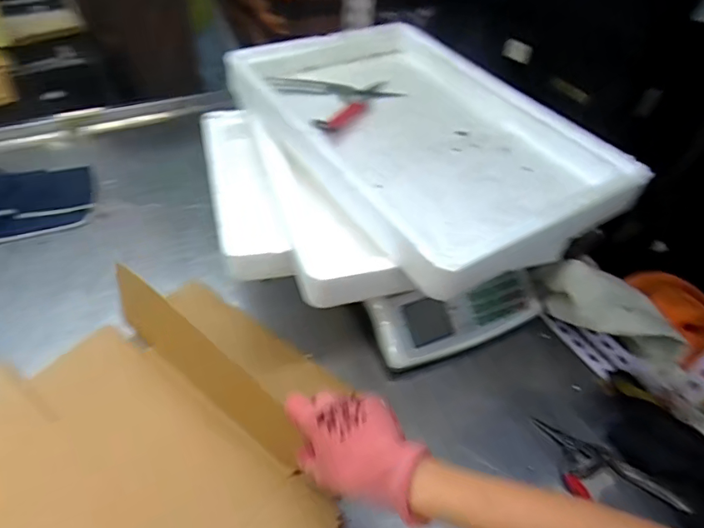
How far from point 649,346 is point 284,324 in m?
0.450

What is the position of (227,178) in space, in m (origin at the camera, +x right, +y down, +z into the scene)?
(-0.147, -0.100, 0.580)

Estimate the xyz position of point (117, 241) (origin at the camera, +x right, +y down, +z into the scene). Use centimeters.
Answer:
(-33.5, -3.2, 70.8)

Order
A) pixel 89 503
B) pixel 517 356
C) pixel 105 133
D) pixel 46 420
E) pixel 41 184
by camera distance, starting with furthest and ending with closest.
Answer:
1. pixel 105 133
2. pixel 41 184
3. pixel 517 356
4. pixel 46 420
5. pixel 89 503

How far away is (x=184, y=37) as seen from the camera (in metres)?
1.086

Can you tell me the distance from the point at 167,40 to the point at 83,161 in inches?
15.13

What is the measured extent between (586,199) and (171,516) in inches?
19.69

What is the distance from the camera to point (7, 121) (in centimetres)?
90.2

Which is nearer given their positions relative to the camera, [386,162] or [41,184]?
[386,162]

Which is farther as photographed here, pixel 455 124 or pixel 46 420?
pixel 455 124

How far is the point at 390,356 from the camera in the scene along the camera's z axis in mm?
592

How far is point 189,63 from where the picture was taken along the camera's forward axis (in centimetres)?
111.9

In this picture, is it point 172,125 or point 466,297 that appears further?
point 172,125

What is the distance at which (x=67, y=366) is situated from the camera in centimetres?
56.1

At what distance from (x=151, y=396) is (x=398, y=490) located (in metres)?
0.316

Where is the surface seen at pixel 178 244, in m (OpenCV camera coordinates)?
(-0.248, -0.028, 0.709)

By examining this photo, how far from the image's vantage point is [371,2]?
0.846 meters

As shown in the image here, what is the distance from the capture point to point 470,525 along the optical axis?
333 mm

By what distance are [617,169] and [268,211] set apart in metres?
0.374

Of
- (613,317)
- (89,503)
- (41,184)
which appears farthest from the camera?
(41,184)

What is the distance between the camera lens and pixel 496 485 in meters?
0.343

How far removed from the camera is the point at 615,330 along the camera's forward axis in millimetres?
580

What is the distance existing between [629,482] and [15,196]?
34.85 inches
